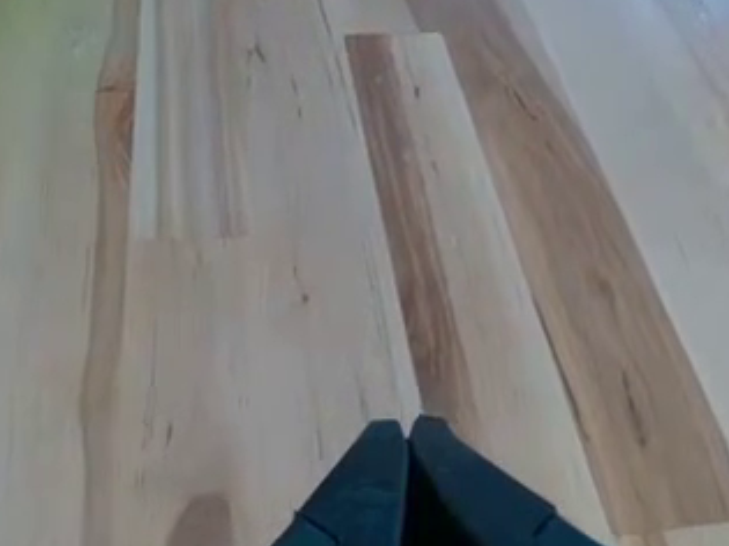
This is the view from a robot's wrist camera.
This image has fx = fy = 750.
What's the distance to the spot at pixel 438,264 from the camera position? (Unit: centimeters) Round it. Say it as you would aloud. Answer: twenty-six centimetres
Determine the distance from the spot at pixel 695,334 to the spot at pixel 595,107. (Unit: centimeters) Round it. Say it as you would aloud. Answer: eleven centimetres
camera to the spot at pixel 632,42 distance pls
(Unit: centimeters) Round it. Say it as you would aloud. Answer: thirty-five centimetres
